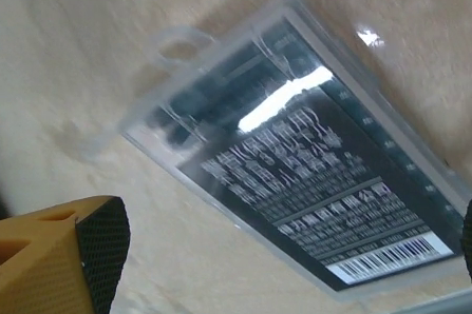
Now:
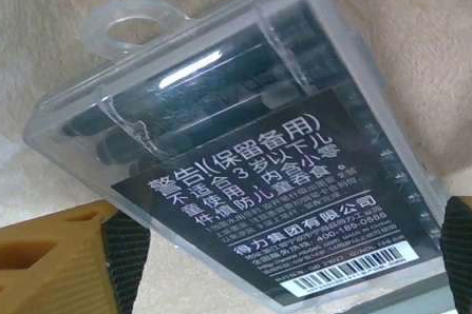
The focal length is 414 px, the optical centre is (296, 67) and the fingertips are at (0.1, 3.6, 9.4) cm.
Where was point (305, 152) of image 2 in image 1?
[313, 140]
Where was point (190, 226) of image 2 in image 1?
[239, 204]
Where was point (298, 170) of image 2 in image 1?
[311, 156]
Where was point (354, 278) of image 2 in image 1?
[394, 269]
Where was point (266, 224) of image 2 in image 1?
[299, 207]
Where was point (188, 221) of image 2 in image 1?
[237, 200]
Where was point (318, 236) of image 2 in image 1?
[347, 221]
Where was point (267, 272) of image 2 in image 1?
[312, 254]
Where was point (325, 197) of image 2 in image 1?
[343, 183]
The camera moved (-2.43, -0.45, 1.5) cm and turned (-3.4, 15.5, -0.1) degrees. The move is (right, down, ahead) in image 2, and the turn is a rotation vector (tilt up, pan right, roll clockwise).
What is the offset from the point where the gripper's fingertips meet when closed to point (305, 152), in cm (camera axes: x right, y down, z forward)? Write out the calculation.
Same point in image 1: (313, 140)
Lens distortion: small
Corrected for the turn = (313, 140) rotated by (3.4, -15.5, 0.1) degrees = (199, 116)
Parallax in x = 199 - 305 = -106 px
Pixels from centre = 199 - 296 = -97 px
Depth = (focal length * move right - pixels from centre * move ahead) / parallax = (414 * (-2.43) - (-97) * 1.5) / (-106) = (-1006.02 - (-145.5)) / (-106) = -860.52 / (-106) = 8.1 cm
Right of the camera = (x - centre x) * depth / focal length = (305 - 296) * 8.1 / 414 = 0.2 cm
Down from the camera = (y - centre y) * depth / focal length = (152 - 67) * 8.1 / 414 = 1.7 cm
Offset = (right, down, depth) - fingertips = (0.2, 1.7, 8.1) - (0.1, 3.6, 9.4) = (0.1, -1.9, -1.3) cm
Is that point where the fingertips would close? no
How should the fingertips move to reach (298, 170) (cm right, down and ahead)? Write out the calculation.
Same point in image 1: (311, 156)
Lens distortion: small
Corrected for the turn = (311, 156) rotated by (3.4, -15.5, 0.1) degrees = (197, 132)
Parallax in x = 197 - 298 = -101 px
Pixels from centre = 197 - 296 = -99 px
Depth = (focal length * move right - pixels from centre * move ahead) / parallax = (414 * (-2.43) - (-99) * 1.5) / (-101) = (-1006.02 - (-148.5)) / (-101) = -857.52 / (-101) = 8.5 cm
Right of the camera = (x - centre x) * depth / focal length = (298 - 296) * 8.5 / 414 = 0.0 cm
Down from the camera = (y - centre y) * depth / focal length = (170 - 67) * 8.5 / 414 = 2.1 cm
Offset = (right, down, depth) - fingertips = (0.0, 2.1, 8.5) - (0.1, 3.6, 9.4) = (-0.1, -1.5, -0.9) cm
Is that point where the fingertips would close? maybe
